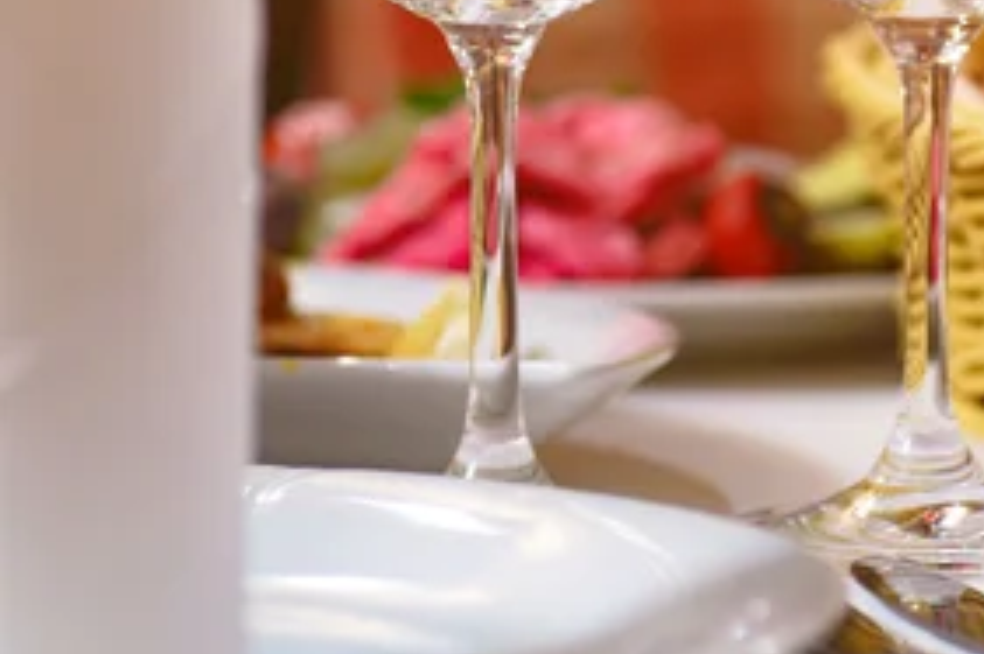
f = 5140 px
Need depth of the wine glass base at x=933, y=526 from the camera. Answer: 1033 millimeters
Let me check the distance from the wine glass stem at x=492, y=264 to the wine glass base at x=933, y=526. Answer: 109 millimeters
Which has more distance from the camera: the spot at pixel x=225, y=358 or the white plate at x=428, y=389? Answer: the white plate at x=428, y=389
